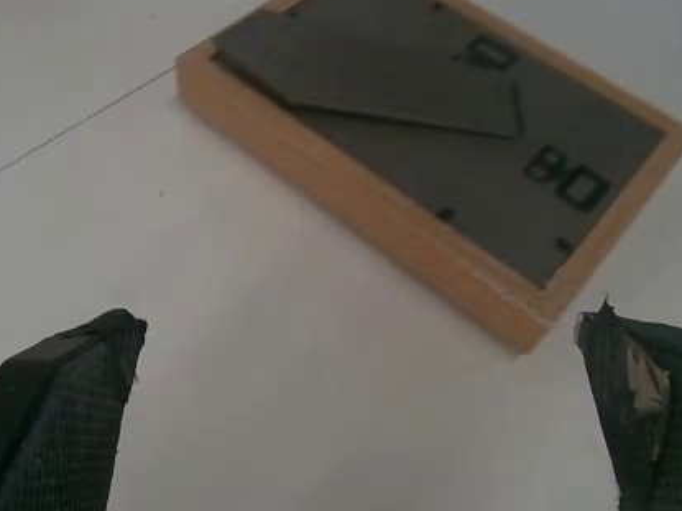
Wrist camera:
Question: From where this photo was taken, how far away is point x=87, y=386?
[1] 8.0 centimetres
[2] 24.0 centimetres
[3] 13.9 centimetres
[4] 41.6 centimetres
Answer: 1

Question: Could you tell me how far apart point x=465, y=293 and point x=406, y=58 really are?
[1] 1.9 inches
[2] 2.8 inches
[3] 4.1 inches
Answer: 3

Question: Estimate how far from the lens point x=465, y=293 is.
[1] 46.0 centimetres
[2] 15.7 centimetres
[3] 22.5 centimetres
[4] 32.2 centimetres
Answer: 3

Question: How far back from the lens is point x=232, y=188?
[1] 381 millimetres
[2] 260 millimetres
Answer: 2

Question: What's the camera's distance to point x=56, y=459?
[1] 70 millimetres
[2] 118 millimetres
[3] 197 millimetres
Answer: 1

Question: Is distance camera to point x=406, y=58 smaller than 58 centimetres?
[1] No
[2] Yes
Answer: 2

